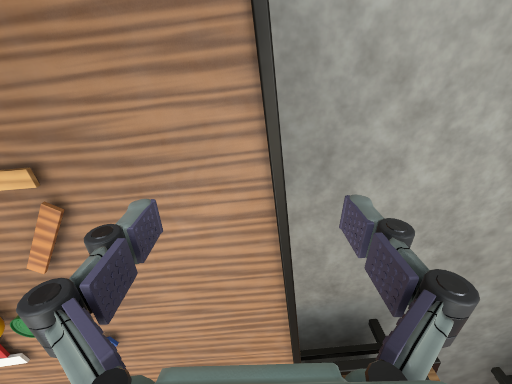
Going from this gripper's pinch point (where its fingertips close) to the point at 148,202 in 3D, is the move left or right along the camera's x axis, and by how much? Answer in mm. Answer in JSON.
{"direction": "left", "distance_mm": 55}

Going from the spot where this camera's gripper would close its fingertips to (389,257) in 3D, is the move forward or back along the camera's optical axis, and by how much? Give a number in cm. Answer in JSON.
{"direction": "back", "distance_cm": 4.7}

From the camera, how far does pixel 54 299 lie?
0.245ft

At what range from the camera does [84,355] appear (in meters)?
0.06

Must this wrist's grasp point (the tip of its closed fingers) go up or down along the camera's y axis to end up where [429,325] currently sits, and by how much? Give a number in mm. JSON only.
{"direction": "down", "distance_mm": 26}

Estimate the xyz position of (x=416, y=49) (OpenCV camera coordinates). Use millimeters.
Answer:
(694, -616, 1021)

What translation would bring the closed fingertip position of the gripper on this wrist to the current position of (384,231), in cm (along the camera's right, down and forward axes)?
(5.9, 0.5, -3.6)

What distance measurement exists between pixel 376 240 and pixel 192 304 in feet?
1.65

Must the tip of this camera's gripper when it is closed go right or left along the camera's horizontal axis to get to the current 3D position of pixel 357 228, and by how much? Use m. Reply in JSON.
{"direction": "right", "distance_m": 0.054}

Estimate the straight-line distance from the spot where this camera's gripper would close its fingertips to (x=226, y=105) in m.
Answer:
0.23

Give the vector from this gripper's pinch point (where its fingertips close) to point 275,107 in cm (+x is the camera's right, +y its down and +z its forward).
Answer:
(2.9, -12.4, 17.2)

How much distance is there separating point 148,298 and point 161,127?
37.1cm

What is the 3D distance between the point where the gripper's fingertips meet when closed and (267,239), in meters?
0.30

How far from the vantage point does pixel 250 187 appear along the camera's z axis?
38.0 centimetres

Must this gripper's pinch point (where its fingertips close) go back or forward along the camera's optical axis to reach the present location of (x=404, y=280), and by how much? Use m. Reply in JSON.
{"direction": "back", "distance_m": 0.055}

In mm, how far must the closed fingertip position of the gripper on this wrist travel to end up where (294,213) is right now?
1298

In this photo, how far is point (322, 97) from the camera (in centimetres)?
110.7

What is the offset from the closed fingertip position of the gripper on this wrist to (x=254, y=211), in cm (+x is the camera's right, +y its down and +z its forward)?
(0.0, 2.1, 26.3)

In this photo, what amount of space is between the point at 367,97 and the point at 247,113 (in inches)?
39.66

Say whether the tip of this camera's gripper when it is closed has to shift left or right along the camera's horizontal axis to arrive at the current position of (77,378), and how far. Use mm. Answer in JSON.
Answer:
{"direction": "left", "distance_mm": 44}
